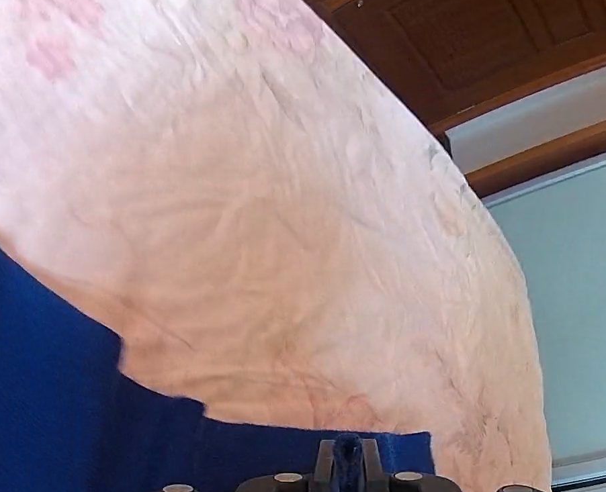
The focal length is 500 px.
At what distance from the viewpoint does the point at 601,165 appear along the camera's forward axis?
1.04 meters

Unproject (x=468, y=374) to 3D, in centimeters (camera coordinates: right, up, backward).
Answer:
(13.6, -10.4, -38.6)

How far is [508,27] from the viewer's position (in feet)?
6.05

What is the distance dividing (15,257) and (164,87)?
0.12 metres

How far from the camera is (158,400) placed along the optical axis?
0.17 m

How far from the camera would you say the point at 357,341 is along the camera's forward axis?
0.28m

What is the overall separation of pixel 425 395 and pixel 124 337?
222 millimetres

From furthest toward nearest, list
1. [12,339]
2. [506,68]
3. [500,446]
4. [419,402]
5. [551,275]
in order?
[506,68] > [551,275] > [500,446] > [419,402] > [12,339]

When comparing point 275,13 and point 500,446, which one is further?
point 500,446

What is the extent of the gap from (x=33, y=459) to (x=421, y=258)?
1.048 ft

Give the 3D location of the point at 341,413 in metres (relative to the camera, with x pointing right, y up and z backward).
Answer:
(0.019, -0.085, -0.245)

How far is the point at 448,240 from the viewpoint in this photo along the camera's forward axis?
447mm

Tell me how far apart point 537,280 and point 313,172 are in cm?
86.3

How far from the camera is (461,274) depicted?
0.44 metres

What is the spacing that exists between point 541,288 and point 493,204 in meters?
0.29

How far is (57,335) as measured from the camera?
0.482 feet

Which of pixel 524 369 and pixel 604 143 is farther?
pixel 604 143

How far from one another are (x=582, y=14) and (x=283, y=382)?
85.82 inches

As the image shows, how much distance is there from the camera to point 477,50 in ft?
6.40

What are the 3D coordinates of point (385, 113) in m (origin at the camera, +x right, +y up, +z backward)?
(0.070, 0.119, -0.429)

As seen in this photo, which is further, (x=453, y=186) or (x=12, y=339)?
(x=453, y=186)

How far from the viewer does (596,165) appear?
41.30 inches

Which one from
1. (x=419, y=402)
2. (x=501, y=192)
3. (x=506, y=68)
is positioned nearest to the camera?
(x=419, y=402)
